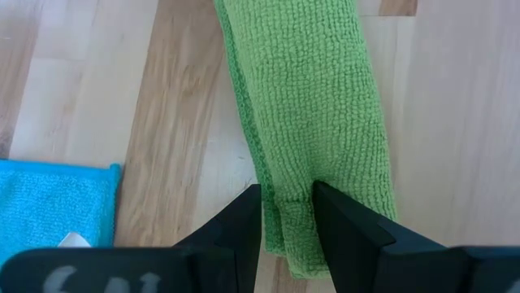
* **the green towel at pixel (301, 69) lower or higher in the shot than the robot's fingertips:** Higher.
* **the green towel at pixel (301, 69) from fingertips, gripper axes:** Right: 0.6 cm / up: 4.9 cm / forward: 1.5 cm.
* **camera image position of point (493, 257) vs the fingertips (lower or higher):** Lower.
